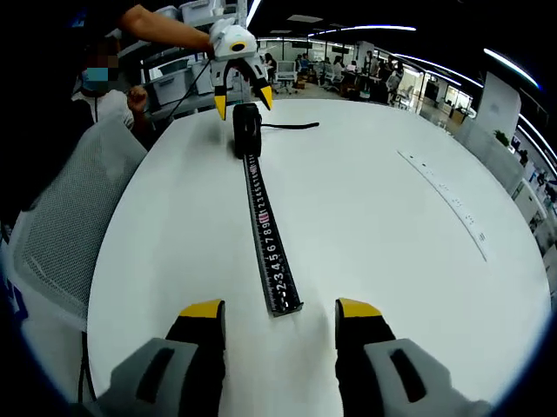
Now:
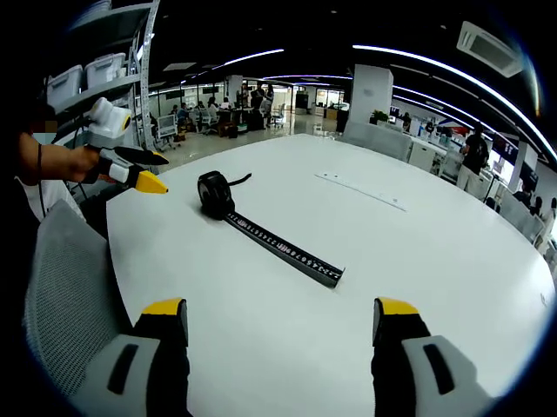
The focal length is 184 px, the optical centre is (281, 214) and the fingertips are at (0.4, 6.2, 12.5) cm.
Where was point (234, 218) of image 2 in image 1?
[251, 161]
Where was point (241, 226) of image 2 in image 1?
[249, 172]
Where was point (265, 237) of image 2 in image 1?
[258, 194]
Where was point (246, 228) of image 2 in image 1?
[252, 175]
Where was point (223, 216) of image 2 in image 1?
[243, 155]
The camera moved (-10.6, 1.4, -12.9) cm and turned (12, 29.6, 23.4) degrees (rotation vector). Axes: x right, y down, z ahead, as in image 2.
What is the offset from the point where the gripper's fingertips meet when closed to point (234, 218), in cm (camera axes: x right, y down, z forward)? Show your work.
Same point in image 1: (251, 161)
Lens distortion: small
Corrected for the turn = (251, 161) rotated by (-12, -29.6, -23.4) degrees = (121, 235)
Disparity in x = 121 − 234 = -113 px
Pixels from centre = 121 − 281 = -160 px
Depth = (focal length × move right − pixels from centre × move ahead) ÷ disparity = (184 × (-10.6) − (-160) × (-12.9)) ÷ (-113) = (-1950.4 − 2064) ÷ (-113) = -4014.4 ÷ (-113) = 35.5 cm
Right of the camera ≈ -9.2 cm
Down from the camera ≈ 0.7 cm
From the fingertips = (right, down, depth) − fingertips = (-9.2, 0.7, 35.5) − (0.4, 6.2, 12.5) = (-9.6, -5.5, 23.0) cm
Would the fingertips close on that exact spot? no
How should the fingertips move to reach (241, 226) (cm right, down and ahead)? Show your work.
Same point in image 1: (249, 172)
Lens distortion: small
Corrected for the turn = (249, 172) rotated by (-12, -29.6, -23.4) degrees = (123, 248)
Disparity in x = 123 − 241 = -118 px
Pixels from centre = 123 − 281 = -158 px
Depth = (focal length × move right − pixels from centre × move ahead) ÷ disparity = (184 × (-10.6) − (-158) × (-12.9)) ÷ (-118) = (-1950.4 − 2038.2) ÷ (-118) = -3988.6 ÷ (-118) = 33.8 cm
Right of the camera ≈ -7.5 cm
Down from the camera ≈ 2.2 cm
From the fingertips = (right, down, depth) − fingertips = (-7.5, 2.2, 33.8) − (0.4, 6.2, 12.5) = (-7.9, -4.0, 21.3) cm
Would the fingertips close on that exact spot? no
